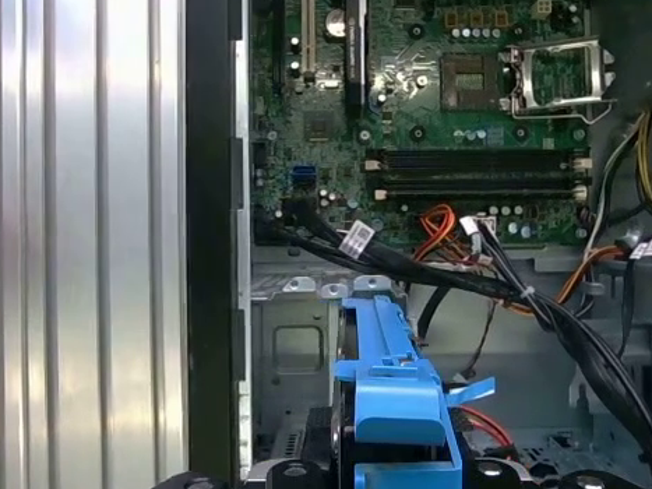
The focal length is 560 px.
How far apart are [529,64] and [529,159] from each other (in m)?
0.07

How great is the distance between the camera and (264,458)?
0.36m

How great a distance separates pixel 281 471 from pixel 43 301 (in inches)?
14.46

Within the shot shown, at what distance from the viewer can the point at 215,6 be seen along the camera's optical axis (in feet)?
0.78

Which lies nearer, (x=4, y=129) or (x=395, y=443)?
(x=395, y=443)

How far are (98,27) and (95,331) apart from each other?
228 millimetres

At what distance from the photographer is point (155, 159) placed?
16.40 inches

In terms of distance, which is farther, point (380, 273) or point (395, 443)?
point (380, 273)

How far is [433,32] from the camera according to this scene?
1.284 feet

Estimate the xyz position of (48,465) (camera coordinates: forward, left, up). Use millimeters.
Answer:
(425, 207, -165)

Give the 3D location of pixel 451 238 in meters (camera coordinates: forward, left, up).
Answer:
(0.341, -0.078, 0.004)

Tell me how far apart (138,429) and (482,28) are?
15.29 inches

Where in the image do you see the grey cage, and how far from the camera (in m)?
(296, 347), 0.414 m

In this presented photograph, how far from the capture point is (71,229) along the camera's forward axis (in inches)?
16.50

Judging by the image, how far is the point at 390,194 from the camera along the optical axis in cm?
38.0

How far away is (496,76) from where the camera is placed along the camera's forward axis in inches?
15.34

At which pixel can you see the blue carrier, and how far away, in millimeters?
(393, 415), 114 millimeters

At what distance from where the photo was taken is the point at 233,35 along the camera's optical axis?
0.24 metres

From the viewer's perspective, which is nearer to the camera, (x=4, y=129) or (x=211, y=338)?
(x=211, y=338)
